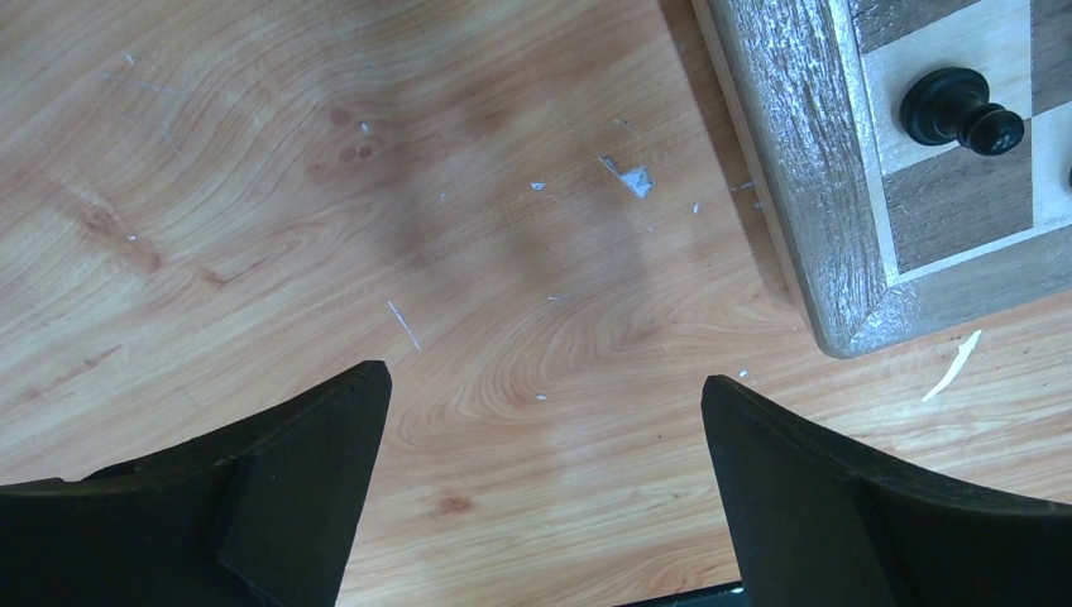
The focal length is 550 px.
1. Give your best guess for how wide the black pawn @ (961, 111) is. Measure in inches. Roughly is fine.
1 in wide.
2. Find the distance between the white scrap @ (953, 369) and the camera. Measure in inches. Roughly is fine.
I'd say 8 in.
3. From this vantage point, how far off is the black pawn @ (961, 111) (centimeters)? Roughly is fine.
The camera is 11 cm from the black pawn @ (961, 111).
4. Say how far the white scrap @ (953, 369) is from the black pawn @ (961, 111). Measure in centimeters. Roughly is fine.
They're about 12 cm apart.
